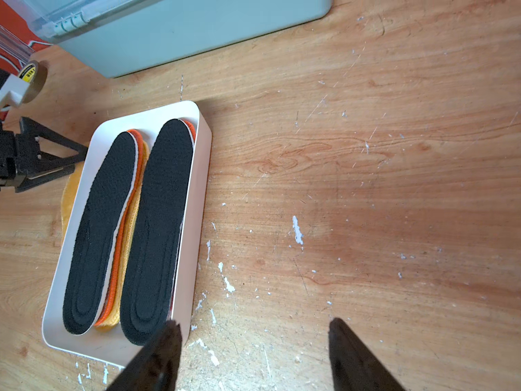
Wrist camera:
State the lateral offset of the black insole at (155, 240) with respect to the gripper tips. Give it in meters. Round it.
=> 0.11 to the left
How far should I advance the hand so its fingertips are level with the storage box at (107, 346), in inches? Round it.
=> 4
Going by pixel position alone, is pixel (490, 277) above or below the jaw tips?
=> above
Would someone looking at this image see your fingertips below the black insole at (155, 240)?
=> yes
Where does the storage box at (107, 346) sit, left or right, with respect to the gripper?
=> left
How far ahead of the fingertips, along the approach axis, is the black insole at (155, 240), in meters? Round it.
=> 0.15
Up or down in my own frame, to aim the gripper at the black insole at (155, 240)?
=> down
